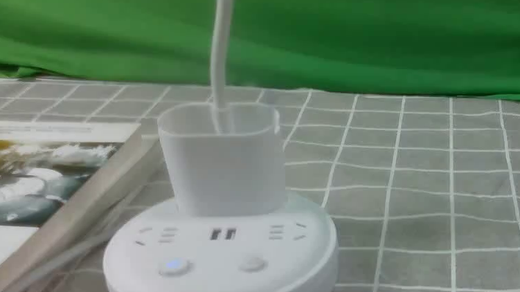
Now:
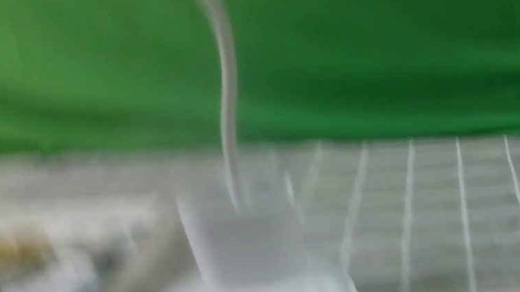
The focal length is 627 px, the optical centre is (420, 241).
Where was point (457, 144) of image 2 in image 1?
[450, 103]
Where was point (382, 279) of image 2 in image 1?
[362, 224]
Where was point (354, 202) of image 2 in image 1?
[340, 148]
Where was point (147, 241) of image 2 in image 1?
[124, 162]
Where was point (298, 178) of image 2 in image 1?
[286, 120]
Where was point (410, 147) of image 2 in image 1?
[402, 101]
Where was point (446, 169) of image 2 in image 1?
[437, 126]
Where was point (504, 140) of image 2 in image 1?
[498, 103]
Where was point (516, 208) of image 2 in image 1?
[504, 169]
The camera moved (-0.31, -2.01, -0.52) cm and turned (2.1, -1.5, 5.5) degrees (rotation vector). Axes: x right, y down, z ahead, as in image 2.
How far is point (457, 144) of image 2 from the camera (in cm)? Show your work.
Match in image 1: (450, 103)
Lens distortion: small
Corrected for the turn = (450, 103) rotated by (-2.1, 1.5, -5.5) degrees = (454, 124)
Disparity in y = 124 - 144 = -20 px
Pixels from centre = 124 - 241 = -117 px
Depth = (focal length * move down - pixels from centre * move ahead) / disparity = (627 * (-2.01) - (-117) * (-0.52)) / (-20) = (-1260.27 - 60.84) / (-20) = -1321.11 / (-20) = 66.1 cm
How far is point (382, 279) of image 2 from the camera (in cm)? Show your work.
Match in image 1: (362, 224)
Lens distortion: small
Corrected for the turn = (362, 224) rotated by (-2.1, 1.5, -5.5) degrees = (378, 252)
Disparity in y = 252 - 279 = -27 px
Pixels from centre = 252 - 241 = 11 px
Depth = (focal length * move down - pixels from centre * move ahead) / disparity = (627 * (-2.01) - 11 * (-0.52)) / (-27) = (-1260.27 - (-5.72)) / (-27) = -1254.55 / (-27) = 46.5 cm
